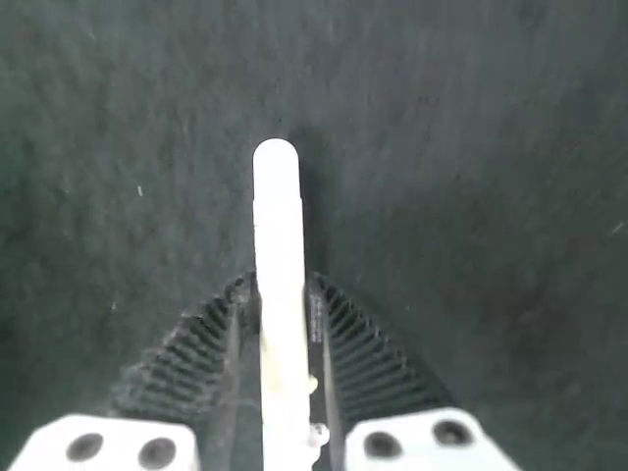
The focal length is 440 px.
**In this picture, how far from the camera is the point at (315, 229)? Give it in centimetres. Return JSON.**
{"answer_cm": 13.3}

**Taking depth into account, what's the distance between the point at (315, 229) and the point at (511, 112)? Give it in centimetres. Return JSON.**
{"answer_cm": 6.4}

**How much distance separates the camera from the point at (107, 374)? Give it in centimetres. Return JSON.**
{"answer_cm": 14.2}

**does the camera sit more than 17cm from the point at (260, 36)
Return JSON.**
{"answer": false}

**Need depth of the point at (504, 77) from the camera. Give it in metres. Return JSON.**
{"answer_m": 0.124}

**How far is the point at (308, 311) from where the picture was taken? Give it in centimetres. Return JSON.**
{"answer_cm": 12.2}

